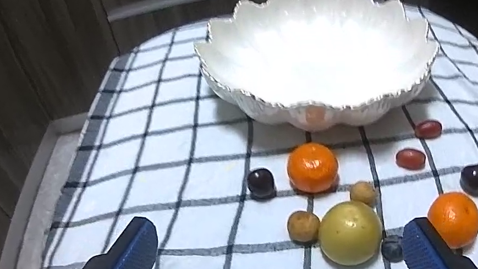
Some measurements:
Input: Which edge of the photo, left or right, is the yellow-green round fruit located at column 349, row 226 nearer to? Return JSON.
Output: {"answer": "right"}
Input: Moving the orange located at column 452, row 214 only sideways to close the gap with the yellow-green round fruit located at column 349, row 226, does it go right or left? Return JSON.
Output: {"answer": "left"}
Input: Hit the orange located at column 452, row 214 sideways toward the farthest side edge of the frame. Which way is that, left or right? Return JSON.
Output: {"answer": "left"}
